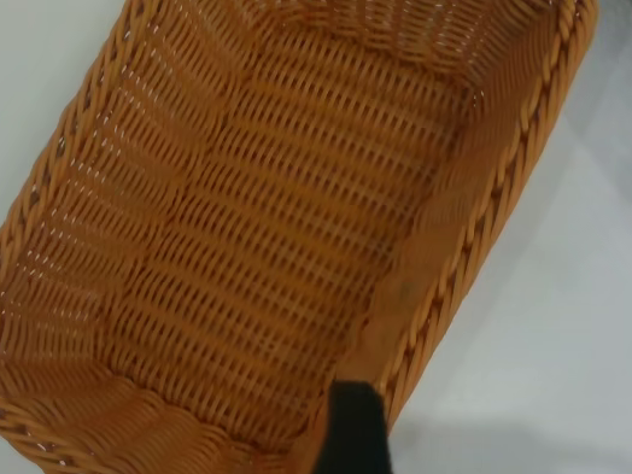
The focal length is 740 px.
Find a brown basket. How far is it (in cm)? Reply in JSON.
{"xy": [271, 191], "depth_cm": 41.0}
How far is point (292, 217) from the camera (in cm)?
40.2
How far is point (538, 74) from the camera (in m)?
0.314
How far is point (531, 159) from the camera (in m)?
0.308
